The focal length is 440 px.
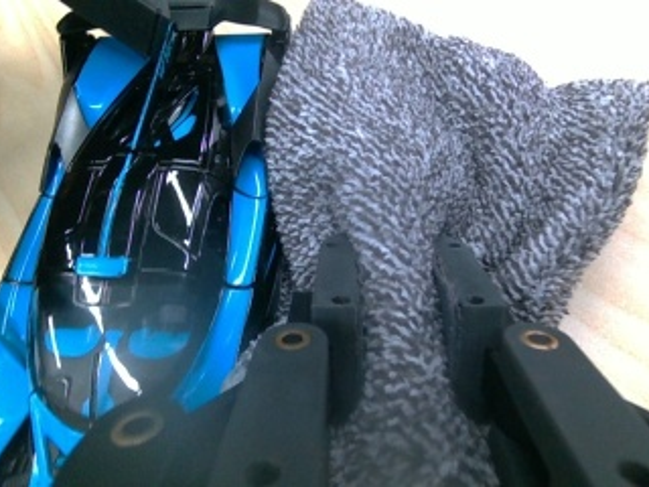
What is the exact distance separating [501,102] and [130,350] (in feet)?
0.32

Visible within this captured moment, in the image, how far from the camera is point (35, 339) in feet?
0.33

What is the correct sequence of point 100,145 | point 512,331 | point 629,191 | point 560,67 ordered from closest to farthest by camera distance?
point 512,331 → point 629,191 → point 100,145 → point 560,67

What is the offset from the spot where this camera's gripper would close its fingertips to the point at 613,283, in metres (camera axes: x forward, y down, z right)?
(0.007, 0.005, 0.065)

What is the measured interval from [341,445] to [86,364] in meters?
0.06

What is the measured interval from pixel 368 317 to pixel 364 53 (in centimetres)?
6.1

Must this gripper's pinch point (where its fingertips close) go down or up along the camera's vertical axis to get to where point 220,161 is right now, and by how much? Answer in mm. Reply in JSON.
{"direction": "up", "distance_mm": 27}

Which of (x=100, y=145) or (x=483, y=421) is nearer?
(x=483, y=421)

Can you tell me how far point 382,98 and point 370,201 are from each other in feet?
0.08

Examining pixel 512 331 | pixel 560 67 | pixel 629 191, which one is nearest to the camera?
pixel 512 331

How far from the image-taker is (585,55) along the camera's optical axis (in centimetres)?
15.3

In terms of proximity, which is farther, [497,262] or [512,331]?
[497,262]

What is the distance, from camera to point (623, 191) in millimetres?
86

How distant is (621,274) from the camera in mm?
119

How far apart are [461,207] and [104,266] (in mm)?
77

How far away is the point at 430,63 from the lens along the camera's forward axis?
0.341 ft

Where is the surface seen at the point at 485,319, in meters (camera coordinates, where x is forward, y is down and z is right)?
(0.069, 0.012, 0.026)

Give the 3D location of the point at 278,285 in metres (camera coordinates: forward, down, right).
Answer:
(0.094, 0.009, -0.009)

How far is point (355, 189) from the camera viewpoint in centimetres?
8.7

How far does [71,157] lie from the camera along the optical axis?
118mm

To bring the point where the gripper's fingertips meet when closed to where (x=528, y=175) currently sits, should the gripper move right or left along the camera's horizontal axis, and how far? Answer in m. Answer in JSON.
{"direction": "right", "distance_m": 0.027}

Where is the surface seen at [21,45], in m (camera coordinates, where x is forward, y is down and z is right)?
(0.179, -0.077, -0.118)

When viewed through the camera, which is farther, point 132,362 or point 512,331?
point 132,362

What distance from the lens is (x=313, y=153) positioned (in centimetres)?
9.3

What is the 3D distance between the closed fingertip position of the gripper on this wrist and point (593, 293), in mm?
60

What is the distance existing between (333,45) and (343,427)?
8.1 cm

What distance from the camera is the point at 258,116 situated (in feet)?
0.37
